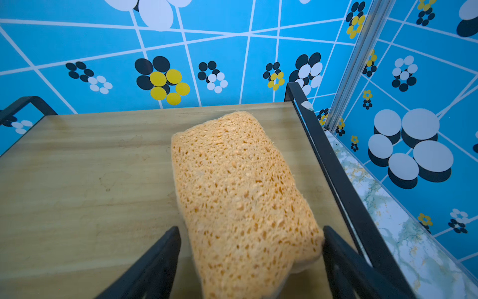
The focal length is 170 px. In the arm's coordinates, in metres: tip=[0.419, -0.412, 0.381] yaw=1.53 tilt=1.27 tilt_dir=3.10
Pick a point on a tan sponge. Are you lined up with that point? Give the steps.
Tan sponge: pixel (240, 186)
Going straight down, the gripper lands at: (248, 235)
Error right in the image ≈ -0.005 m
Error up in the image ≈ 0.023 m
Image right, in the arm's axes = (cos(yaw), sin(yaw)) = (cos(1.53), sin(1.53)) = (0.041, 0.999)
Image up, in the arm's axes = (-sin(yaw), cos(yaw)) = (-0.999, 0.041)
Move = error right × image right + error up × image up = -0.005 × (0.041, 0.999) + 0.023 × (-0.999, 0.041) = (-0.023, -0.004) m
Goal = tip + move = (0.419, -0.412) + (-0.023, -0.004) = (0.396, -0.416) m
Length of the move = √((-0.023)² + (-0.004)²) = 0.023 m
Lined up (within 0.02 m)? 0.023 ≥ 0.02, so no
